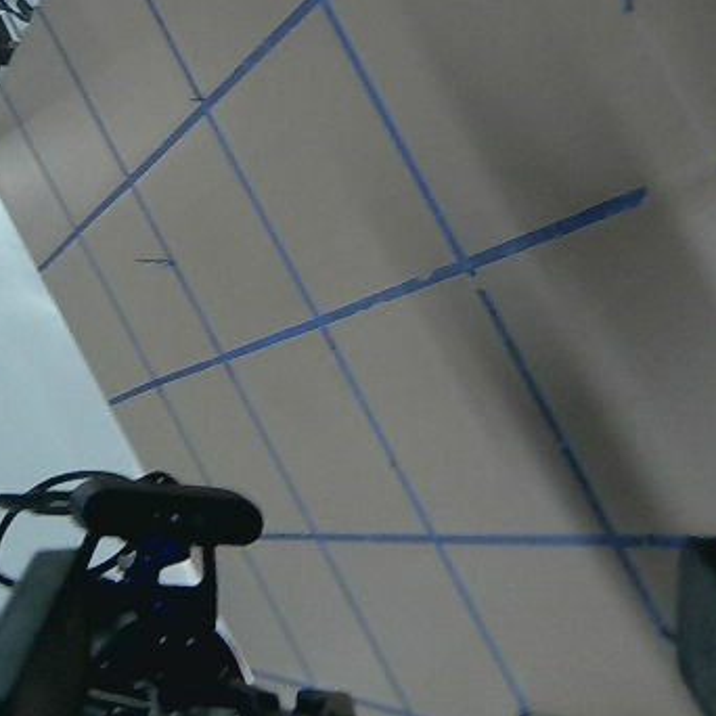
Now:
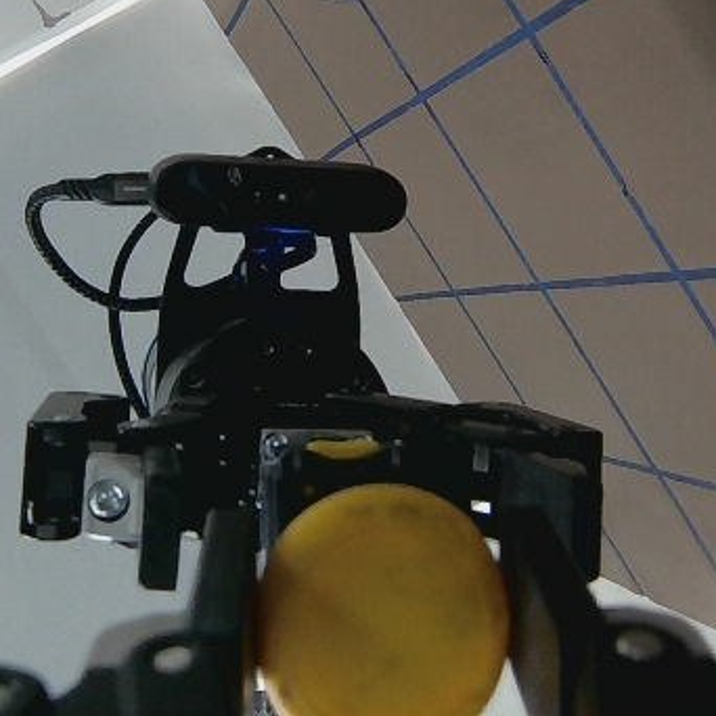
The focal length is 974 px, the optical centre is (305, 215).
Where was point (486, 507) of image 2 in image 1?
out of view
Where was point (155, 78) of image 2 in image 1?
out of view
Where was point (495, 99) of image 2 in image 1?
[287, 371]
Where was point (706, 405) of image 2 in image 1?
[453, 655]
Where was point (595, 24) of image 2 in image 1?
[374, 327]
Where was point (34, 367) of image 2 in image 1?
out of view
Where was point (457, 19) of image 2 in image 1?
[260, 301]
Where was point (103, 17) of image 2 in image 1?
out of view
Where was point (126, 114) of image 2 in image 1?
out of view
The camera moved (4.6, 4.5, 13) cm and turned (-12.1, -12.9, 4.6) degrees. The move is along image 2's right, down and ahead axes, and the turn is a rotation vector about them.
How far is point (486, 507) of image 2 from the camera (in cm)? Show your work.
Same point in image 1: out of view, so can't triangulate
Depth by eye ≈ 24.8 cm
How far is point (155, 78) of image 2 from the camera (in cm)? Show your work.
Same point in image 1: out of view, so can't triangulate
Depth by eye ≈ 255.1 cm
